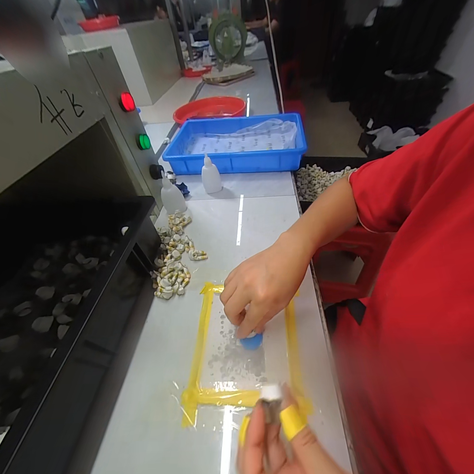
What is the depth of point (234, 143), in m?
0.557
